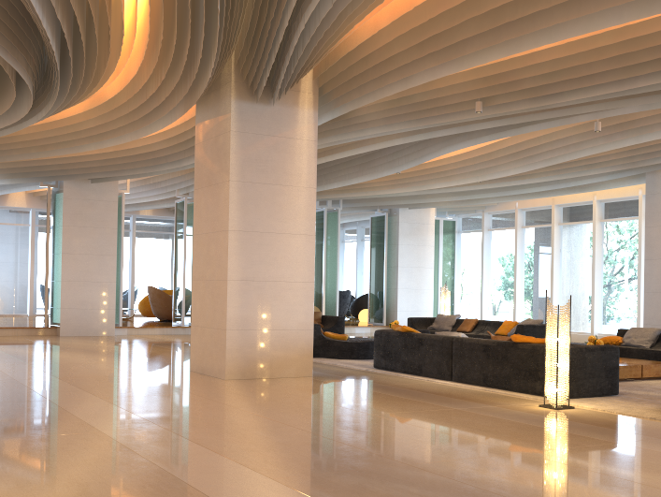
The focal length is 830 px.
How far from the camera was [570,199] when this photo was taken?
21.1 metres

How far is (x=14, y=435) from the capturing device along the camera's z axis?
6175mm

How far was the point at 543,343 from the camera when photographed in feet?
30.6

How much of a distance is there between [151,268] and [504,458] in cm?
2306

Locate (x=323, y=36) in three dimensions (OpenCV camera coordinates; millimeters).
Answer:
(-70, -2248, 8900)

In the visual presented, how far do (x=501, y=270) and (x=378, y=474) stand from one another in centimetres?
1896

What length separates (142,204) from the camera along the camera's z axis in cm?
2482

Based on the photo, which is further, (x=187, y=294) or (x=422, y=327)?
(x=187, y=294)

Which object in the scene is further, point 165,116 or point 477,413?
point 165,116

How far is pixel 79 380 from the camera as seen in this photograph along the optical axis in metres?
9.94

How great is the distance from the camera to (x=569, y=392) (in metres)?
8.98

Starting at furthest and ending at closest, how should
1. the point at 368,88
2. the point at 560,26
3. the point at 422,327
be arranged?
the point at 422,327 → the point at 368,88 → the point at 560,26

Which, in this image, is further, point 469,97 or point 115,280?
point 115,280

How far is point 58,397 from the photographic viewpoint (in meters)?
8.38

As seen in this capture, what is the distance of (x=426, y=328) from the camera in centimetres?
1865

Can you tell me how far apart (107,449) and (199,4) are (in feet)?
17.8

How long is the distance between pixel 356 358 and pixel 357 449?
25.4 ft

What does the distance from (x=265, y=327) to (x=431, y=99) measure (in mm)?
3838

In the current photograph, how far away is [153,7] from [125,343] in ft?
27.2

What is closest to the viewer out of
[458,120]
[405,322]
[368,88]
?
[368,88]

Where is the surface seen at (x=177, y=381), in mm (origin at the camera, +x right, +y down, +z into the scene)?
(-1872, 1621, 10051)

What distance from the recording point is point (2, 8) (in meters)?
8.28

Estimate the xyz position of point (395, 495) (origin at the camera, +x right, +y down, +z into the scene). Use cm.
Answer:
(37, 138, 459)
